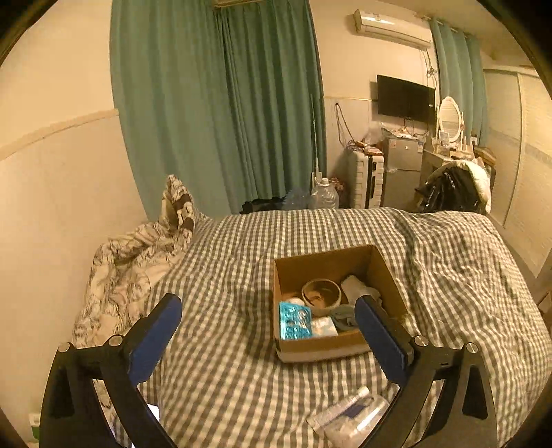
how much farther is the spot at pixel x=328, y=151 compared to the cardboard box at x=336, y=345
Measure in metres. Depth difference is 1.76 m.
how much farther is the spot at pixel x=324, y=91 compared to the spot at pixel x=143, y=78
Measure in metres. Depth difference is 1.06 m.
how much farther is the spot at pixel x=231, y=212 compared to the spot at pixel x=206, y=181
Measure in metres. Depth difference is 0.53 m.
So how far away from us is the spot at pixel x=325, y=147 in this picture, in metres? The spot at pixel x=325, y=147 sits about 2.02 m away.
